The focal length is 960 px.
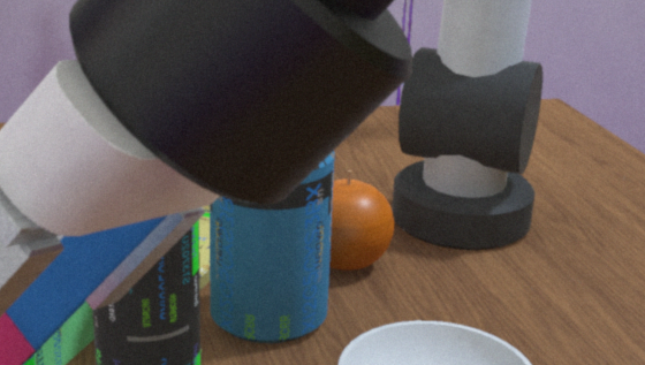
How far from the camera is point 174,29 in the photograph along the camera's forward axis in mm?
205

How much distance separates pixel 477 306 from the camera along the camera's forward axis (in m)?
0.646

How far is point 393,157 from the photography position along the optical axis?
2.952 feet

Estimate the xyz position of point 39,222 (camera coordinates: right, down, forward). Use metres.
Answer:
(-0.062, 0.009, 0.214)

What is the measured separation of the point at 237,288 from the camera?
578 millimetres

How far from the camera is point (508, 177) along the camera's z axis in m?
0.769

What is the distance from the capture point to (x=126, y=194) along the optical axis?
0.726ft

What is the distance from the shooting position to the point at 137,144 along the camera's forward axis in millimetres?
214

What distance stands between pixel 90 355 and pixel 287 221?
144mm

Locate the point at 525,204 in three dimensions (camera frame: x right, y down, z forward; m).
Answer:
(0.154, 0.017, 0.729)

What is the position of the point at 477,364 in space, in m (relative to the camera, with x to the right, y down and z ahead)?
(0.090, 0.106, 0.558)

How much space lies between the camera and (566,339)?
0.612 metres

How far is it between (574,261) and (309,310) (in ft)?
0.759

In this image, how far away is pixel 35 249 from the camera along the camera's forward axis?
0.218 m
